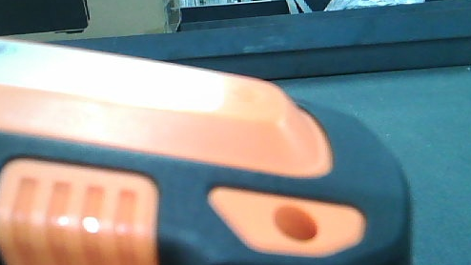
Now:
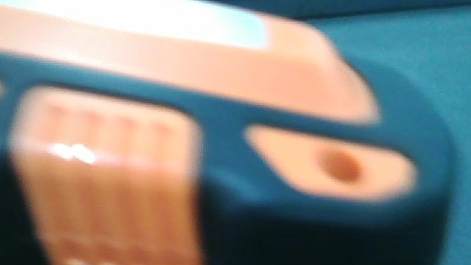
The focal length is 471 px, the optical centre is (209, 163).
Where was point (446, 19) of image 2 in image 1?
[440, 79]
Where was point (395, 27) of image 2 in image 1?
[390, 86]
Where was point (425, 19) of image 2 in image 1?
[419, 79]
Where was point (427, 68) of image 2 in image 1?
[422, 127]
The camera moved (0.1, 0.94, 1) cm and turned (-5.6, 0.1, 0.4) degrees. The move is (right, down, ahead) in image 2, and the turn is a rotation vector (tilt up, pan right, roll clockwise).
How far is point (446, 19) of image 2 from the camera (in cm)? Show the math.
Match in image 1: (440, 79)
Lens distortion: small
Corrected for the turn = (440, 79) rotated by (5.6, -0.1, -0.4) degrees = (443, 29)
Parallax in y = 29 - 19 = 10 px
Pixels from centre = 29 - 163 = -134 px
Depth = (focal length × move down - pixels from centre × move ahead) / parallax = (471 × 0.94 - (-134) × 1) / 10 = (442.74 - (-134)) / 10 = 576.74 / 10 = 57.7 cm
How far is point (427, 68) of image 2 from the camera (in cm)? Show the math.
Match in image 1: (422, 127)
Lens distortion: small
Corrected for the turn = (422, 127) rotated by (5.6, -0.1, -0.4) degrees = (423, 79)
Parallax in y = 79 - 68 = 11 px
Pixels from centre = 79 - 163 = -84 px
Depth = (focal length × move down - pixels from centre × move ahead) / parallax = (471 × 0.94 - (-84) × 1) / 11 = (442.74 - (-84)) / 11 = 526.74 / 11 = 47.9 cm
